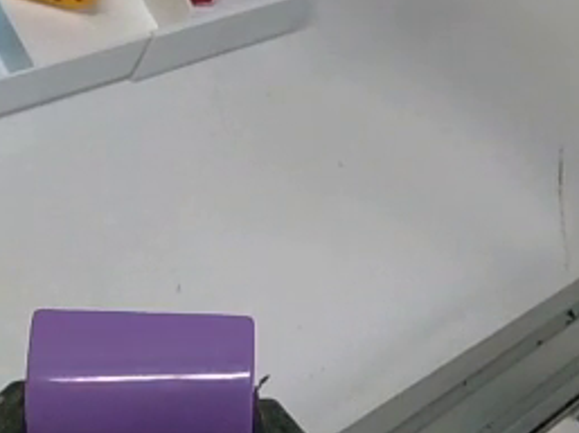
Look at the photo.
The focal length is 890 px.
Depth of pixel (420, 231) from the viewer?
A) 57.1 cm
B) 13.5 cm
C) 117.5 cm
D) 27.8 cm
A
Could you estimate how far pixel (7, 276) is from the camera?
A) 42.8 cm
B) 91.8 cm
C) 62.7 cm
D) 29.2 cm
A
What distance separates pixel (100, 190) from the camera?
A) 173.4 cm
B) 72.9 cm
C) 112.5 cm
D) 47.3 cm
D
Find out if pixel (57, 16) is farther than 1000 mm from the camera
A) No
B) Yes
A
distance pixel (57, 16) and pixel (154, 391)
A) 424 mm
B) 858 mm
A
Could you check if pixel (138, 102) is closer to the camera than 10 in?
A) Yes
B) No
B
